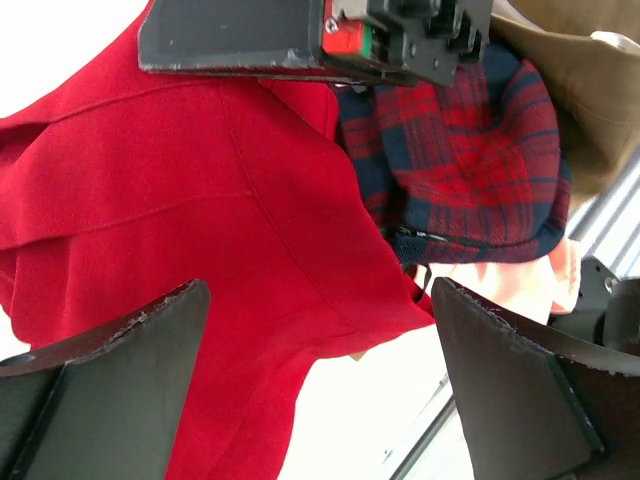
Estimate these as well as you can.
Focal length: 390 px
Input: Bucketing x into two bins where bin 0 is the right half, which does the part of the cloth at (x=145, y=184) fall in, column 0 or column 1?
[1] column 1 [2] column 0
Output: [1] column 1
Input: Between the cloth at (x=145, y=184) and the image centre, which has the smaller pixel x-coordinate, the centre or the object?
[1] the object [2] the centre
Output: [1] the object
